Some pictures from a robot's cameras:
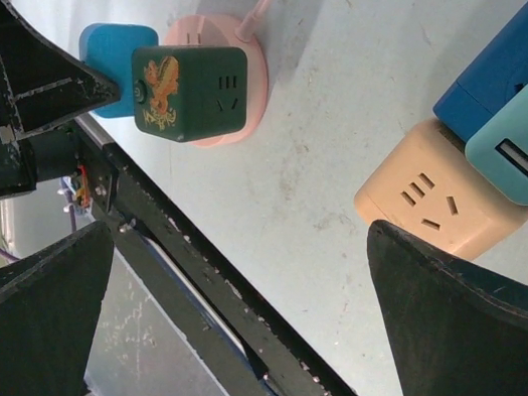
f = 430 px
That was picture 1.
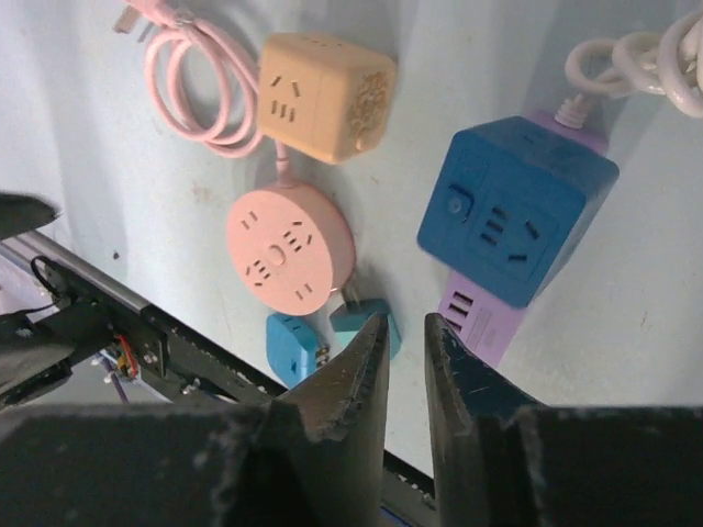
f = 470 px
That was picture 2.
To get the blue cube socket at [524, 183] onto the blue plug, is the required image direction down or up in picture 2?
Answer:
Down
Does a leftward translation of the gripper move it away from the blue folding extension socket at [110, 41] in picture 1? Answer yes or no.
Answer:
No
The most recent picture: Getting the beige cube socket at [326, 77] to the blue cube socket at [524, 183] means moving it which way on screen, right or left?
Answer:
Right
